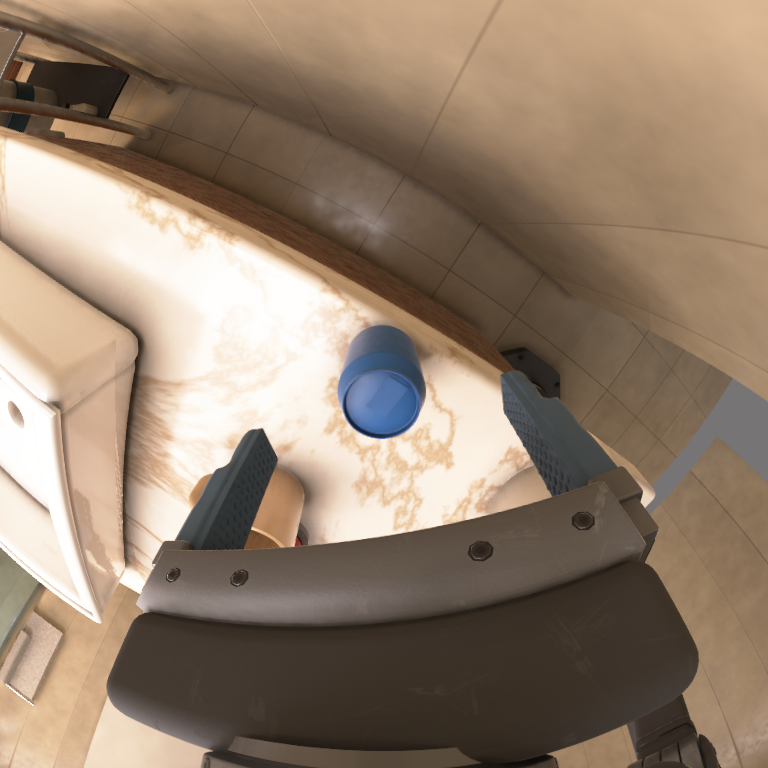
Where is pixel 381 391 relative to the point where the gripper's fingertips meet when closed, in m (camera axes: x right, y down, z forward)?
(0.000, -0.012, 0.044)

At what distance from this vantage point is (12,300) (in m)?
0.170

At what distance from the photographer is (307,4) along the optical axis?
207 millimetres

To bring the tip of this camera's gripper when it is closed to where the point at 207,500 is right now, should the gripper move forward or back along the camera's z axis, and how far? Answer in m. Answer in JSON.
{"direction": "back", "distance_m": 0.044}

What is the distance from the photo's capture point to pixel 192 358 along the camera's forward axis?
282 millimetres

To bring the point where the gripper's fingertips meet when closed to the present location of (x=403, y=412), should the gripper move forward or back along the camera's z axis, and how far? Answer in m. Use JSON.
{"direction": "forward", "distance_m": 0.051}

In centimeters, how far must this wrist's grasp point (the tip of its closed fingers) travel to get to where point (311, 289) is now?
14.9

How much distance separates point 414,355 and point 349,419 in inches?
2.43

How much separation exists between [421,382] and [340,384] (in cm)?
4.9

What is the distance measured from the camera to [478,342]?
87.4 cm

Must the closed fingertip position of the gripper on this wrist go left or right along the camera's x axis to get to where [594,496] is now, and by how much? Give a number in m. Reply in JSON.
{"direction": "right", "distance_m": 0.044}

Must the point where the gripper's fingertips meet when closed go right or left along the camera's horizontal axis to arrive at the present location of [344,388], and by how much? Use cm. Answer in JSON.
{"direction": "left", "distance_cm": 2.2}

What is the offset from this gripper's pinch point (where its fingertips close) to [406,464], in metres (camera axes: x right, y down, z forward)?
(0.023, 0.062, 0.176)

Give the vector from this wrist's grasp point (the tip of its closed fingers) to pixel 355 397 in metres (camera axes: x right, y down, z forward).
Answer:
(-0.016, -0.009, 0.047)

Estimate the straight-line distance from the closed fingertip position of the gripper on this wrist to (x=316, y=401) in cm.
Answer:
15.8

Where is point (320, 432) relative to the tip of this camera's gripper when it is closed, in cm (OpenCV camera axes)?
(-5.8, 2.9, 16.0)

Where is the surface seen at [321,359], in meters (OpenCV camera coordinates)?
(-0.052, -0.021, 0.283)

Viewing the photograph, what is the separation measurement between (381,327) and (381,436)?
8.5cm

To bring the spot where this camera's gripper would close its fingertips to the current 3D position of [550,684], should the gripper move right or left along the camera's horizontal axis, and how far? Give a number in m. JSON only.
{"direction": "right", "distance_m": 0.024}

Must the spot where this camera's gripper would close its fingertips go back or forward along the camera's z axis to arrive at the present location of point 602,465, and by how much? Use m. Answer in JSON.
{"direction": "back", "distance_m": 0.075}
